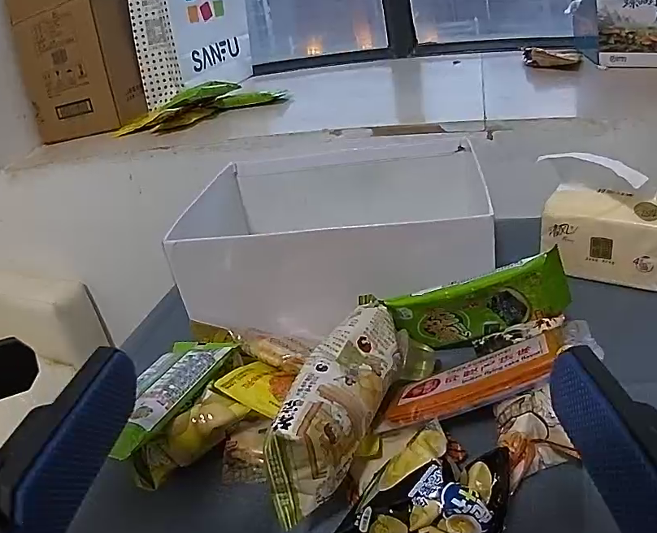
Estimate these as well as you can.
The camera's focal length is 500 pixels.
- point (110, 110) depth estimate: 872 millimetres
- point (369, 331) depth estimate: 368 millimetres
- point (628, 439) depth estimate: 76 millimetres
